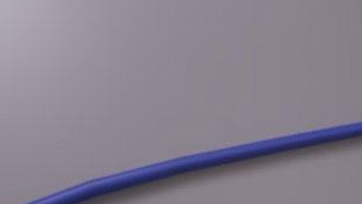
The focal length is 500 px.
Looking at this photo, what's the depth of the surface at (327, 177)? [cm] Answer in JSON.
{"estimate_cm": 21.5}
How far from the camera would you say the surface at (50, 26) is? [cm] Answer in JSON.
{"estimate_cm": 22.1}
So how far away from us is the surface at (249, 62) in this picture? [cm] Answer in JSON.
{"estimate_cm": 23.5}
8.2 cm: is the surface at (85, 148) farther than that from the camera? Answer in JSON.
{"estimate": true}
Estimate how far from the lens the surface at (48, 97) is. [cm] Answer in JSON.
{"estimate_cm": 20.6}
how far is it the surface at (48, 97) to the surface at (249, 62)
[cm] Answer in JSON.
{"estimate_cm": 9.2}
